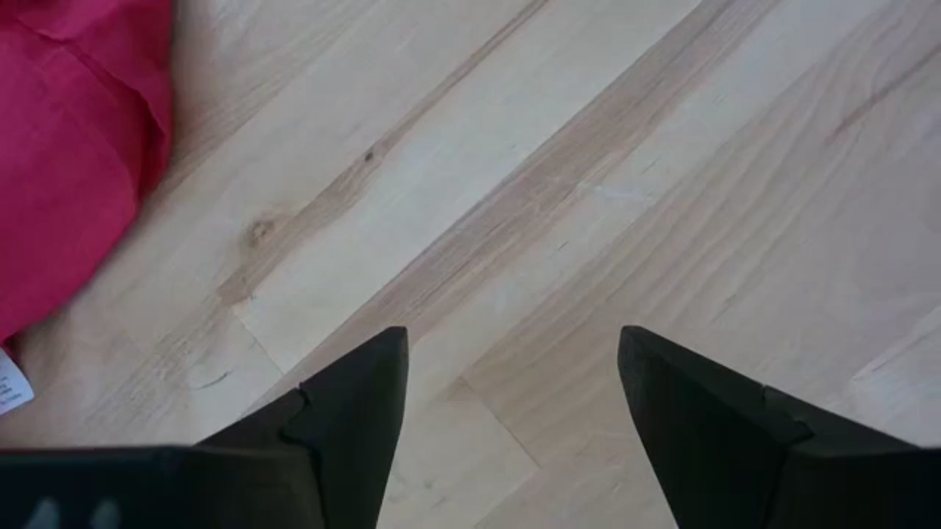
Operator: Approaching the red cloth at (86, 90): gripper down or up in the image?
A) down
B) up
Robot: B
Operator: Straight-line distance from the fingertips of the gripper to the small white tag at (15, 384): greater than 30 centimeters?
A) Yes
B) No
Robot: B
Operator: Which direction must the red cloth at (86, 90) be moved, horizontally, to be centred in the photograph?
A) left
B) right
Robot: B
